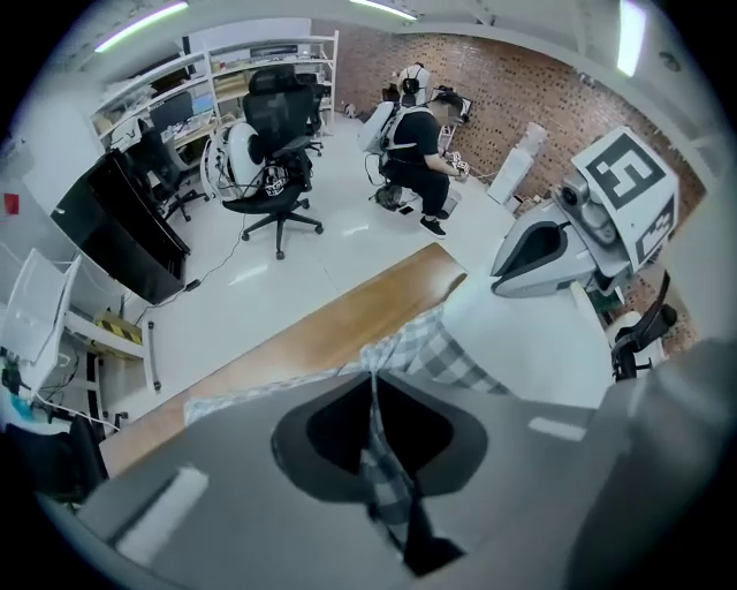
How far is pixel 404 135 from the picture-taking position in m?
0.948

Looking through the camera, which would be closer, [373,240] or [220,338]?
[220,338]

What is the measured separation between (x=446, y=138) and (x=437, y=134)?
2.396 meters

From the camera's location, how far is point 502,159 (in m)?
2.060

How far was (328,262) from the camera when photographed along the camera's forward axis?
1183 millimetres

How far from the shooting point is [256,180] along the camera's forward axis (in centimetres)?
76.4

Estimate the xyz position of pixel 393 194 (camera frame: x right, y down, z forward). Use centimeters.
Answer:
(19.1, -84.9, 149.7)

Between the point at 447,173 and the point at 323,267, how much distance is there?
43.44 inches

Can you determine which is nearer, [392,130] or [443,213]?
[392,130]

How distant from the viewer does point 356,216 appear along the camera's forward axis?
1.452m

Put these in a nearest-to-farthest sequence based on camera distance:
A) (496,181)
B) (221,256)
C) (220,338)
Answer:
(220,338) < (221,256) < (496,181)

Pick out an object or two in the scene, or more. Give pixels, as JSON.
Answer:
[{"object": "checked pillowcase", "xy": [380, 485]}]

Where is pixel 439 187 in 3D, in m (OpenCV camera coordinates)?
(0.508, -0.754, 1.180)

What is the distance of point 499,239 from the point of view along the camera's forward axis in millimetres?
1668

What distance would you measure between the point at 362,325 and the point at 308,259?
1.008m

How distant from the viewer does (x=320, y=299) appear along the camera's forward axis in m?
1.044

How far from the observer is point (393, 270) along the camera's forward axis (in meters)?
0.351

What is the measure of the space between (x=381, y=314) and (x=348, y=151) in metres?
2.757
